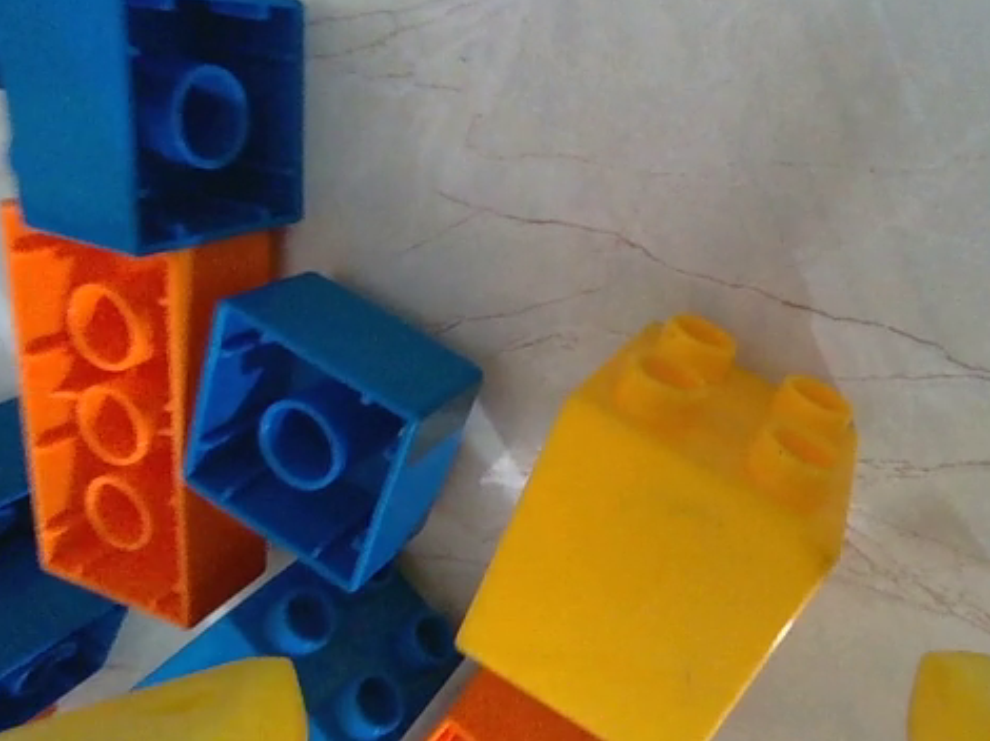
<question>Give me the in-plane correction for aiming the gripper at the yellow brick at (x=664, y=542). Use cm. No need to be exact.</question>
<answer>Move the gripper 1 centimetre right and 2 centimetres up.</answer>
<question>The yellow brick at (x=664, y=542) is how far from the camera, in cm? No need to be exact.</question>
<answer>That's 9 centimetres.</answer>
